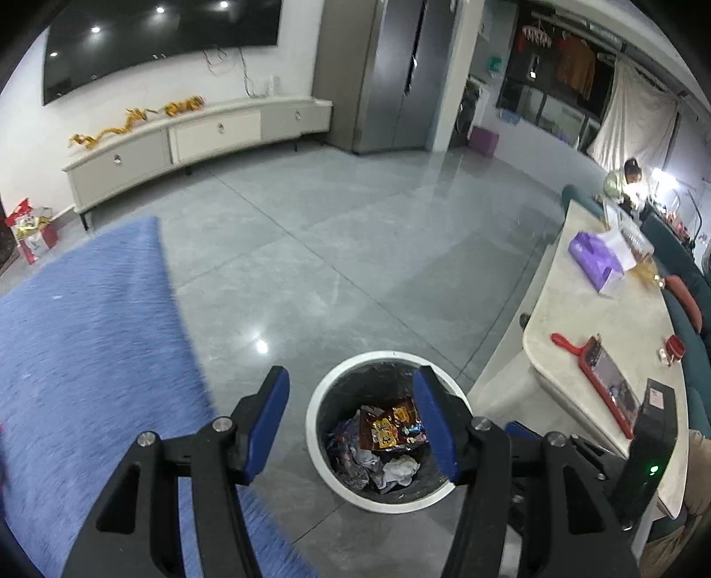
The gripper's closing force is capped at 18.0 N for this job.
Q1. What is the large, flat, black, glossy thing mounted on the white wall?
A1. A television

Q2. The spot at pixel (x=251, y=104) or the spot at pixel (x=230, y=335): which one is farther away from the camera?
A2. the spot at pixel (x=251, y=104)

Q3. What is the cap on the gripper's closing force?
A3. 18.0 N

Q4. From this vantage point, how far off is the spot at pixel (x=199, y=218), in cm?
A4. 104.4 centimeters

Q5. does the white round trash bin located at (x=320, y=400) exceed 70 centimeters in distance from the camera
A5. no

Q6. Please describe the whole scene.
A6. This is an indoor living space with a shiny grey floor, a long low cabinet along the wall and a tall grey fridge-like unit beside it. A blue textile surface is on the left, a bin holding wrappers stands near the gripper, and a pale table with various items is on the right. A person can be seen near a bright lamp in the background.

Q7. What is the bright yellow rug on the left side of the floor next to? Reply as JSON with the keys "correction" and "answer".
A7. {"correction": "The rug-like fabric on the left is blue, not yellow.", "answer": "It is next to the bare grey floor."}

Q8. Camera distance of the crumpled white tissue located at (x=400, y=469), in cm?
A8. 40.1 centimeters

